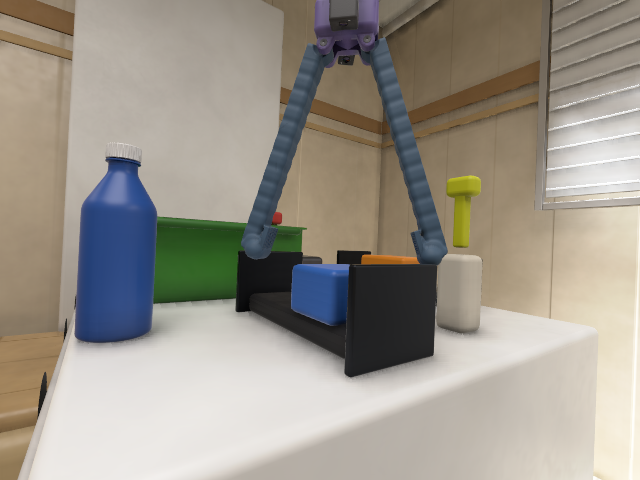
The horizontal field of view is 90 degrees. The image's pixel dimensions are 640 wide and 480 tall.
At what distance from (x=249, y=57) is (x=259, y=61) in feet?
0.191

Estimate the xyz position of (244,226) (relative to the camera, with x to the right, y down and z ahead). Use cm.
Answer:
(-14.1, -2.5, 59.4)

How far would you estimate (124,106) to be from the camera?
4.611ft

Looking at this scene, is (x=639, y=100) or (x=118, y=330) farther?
(x=639, y=100)

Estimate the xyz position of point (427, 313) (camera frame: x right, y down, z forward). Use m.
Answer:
(0.114, 0.078, 0.337)

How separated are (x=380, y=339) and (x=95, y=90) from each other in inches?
63.85

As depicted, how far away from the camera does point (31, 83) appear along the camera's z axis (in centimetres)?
136.5

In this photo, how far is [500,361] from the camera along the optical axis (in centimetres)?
34.7

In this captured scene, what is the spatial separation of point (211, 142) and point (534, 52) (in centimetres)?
174.1

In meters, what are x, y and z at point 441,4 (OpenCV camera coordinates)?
(0.818, -1.586, 2.147)

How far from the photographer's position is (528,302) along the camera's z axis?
64.49 inches

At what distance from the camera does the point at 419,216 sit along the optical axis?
0.372 meters

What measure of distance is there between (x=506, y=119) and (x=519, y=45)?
39.1cm

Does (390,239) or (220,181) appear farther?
(390,239)

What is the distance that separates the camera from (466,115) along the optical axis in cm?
196.4

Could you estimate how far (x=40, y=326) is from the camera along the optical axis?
139.6 centimetres

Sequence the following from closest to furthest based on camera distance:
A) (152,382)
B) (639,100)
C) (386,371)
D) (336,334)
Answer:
(152,382)
(386,371)
(336,334)
(639,100)

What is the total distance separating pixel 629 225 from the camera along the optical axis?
1.337 m

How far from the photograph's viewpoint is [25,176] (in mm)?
1360

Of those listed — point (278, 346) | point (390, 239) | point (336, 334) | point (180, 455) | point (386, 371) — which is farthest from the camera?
point (390, 239)

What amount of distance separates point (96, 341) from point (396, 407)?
30.9 cm

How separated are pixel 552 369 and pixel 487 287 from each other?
5.073ft

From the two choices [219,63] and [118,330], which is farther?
[219,63]
